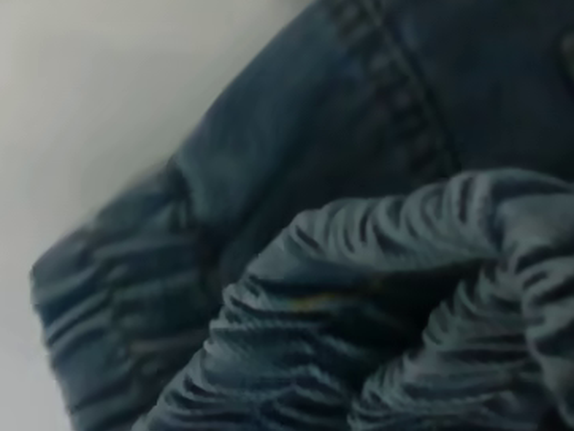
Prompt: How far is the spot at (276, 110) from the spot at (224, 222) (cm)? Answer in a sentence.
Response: It's about 2.9 cm.

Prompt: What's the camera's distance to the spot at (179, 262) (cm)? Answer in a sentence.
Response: It's 23.1 cm away.

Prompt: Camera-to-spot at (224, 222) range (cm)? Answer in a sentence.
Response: The camera is 23.0 cm from the spot at (224, 222).

